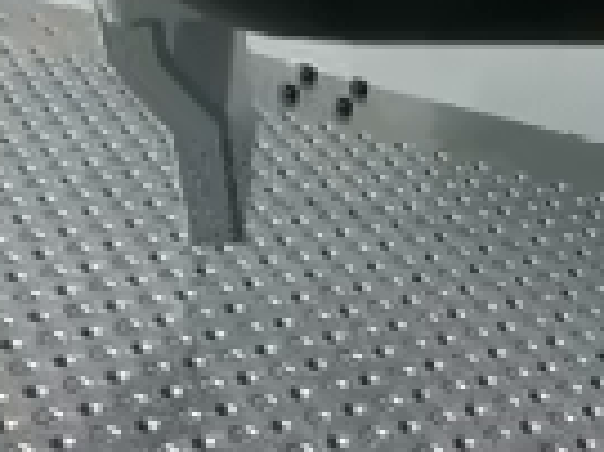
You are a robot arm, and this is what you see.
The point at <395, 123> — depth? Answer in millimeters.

I'd estimate 696 millimeters.

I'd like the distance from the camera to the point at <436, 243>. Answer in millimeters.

Estimated at 590 millimeters.

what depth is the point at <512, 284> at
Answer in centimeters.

57 centimeters from the camera.

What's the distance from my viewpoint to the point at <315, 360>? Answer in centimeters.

I'd estimate 50 centimeters.

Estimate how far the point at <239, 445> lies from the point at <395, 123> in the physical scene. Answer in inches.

Estimated: 11 inches.

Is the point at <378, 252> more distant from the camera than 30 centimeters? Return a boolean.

true

